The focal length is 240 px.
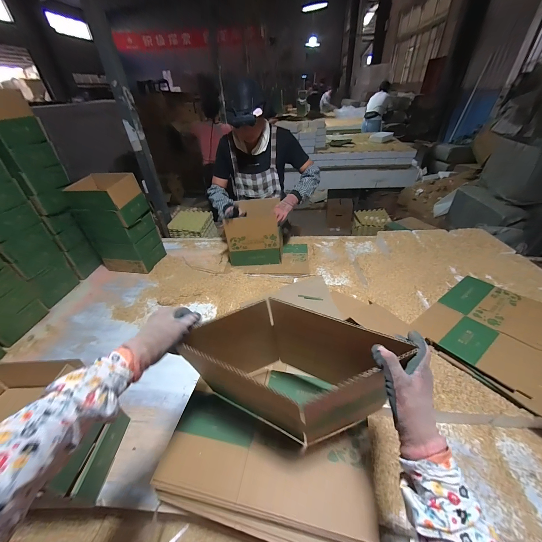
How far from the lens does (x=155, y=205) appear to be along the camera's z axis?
1902mm

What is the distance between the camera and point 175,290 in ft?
3.59

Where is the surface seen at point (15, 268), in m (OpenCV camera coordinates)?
(-0.993, -0.008, 0.927)

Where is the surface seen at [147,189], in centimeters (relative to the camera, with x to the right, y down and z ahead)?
(-94.2, -62.1, 182.5)

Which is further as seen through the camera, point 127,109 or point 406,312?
point 127,109

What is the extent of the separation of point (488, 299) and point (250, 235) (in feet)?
3.09

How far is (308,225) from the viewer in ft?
8.68

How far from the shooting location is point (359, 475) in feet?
1.52

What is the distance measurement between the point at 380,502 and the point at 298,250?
3.291 feet

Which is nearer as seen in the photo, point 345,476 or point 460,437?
point 345,476

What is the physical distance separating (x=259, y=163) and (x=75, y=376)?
111.1cm

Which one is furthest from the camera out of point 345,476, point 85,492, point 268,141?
point 268,141

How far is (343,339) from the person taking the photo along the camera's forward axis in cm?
48.7

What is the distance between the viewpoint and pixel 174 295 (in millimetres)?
1061

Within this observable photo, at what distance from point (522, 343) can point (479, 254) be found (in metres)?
0.56

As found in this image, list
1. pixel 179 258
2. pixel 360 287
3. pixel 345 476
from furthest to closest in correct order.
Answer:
pixel 179 258 > pixel 360 287 > pixel 345 476

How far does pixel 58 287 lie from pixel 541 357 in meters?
1.78

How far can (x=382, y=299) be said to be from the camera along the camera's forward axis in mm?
919

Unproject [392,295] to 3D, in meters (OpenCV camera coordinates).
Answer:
(0.475, 0.095, 0.934)

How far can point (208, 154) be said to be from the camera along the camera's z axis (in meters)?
2.31

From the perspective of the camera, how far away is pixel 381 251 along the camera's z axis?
125.3cm

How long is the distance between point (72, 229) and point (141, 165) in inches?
32.15

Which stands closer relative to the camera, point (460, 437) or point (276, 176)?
point (460, 437)
